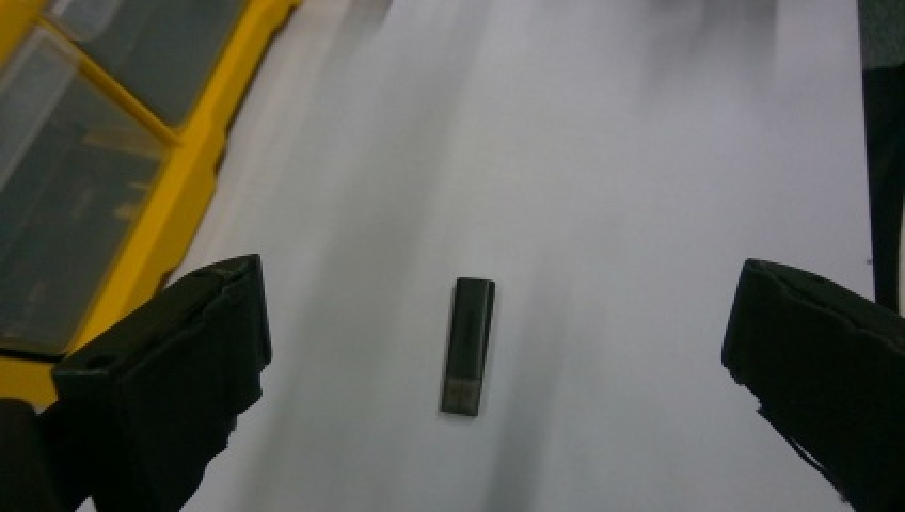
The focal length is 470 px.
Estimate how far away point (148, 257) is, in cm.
22.7
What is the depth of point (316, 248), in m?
0.242
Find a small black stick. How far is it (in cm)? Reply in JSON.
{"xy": [470, 344], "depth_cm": 20.7}
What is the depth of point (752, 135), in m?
0.234
